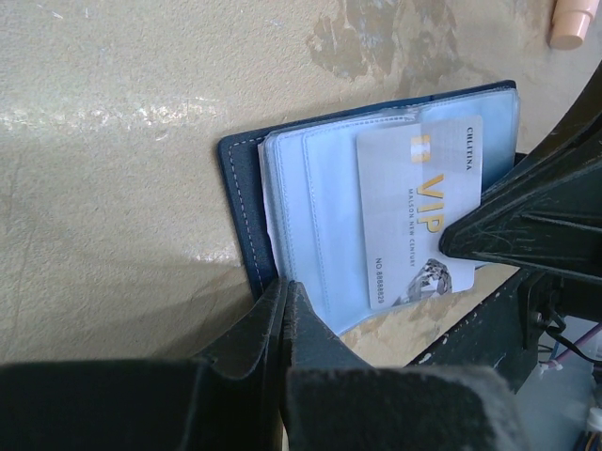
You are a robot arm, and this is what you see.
Depth check: which is nearer the camera, point x=329, y=205 or point x=383, y=21? Reply in plain English.
Of point x=329, y=205 and point x=383, y=21, the one in front from the camera's view is point x=329, y=205.
Tell me the distance from the viewpoint to point x=106, y=308. Use inches. A rough figure will do. Reply in plain English.
The depth at point x=106, y=308 is 4 in.
Say which is more distant from the camera: point x=98, y=154 or point x=242, y=244. Reply in plain English.
Of point x=98, y=154 and point x=242, y=244, the more remote from the camera is point x=242, y=244.
